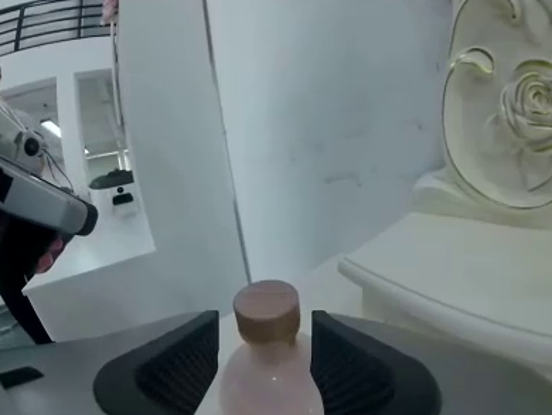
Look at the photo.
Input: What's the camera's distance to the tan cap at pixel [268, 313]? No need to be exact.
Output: 0.09 metres
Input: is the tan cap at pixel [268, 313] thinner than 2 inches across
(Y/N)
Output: Y
